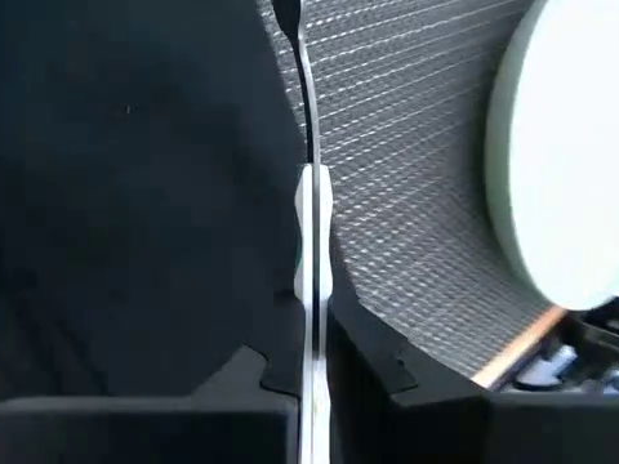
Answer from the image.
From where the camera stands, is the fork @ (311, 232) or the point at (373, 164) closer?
the fork @ (311, 232)
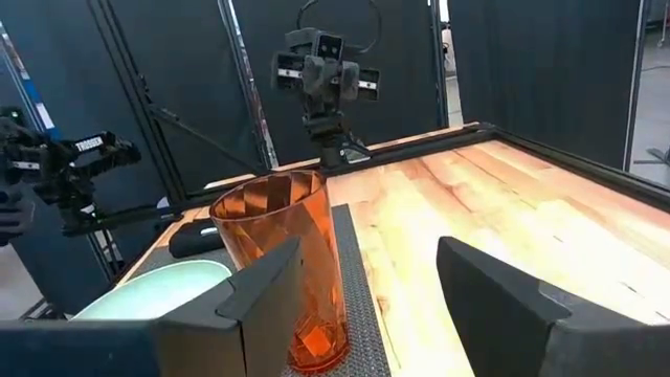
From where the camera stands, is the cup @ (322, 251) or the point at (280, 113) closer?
the cup @ (322, 251)
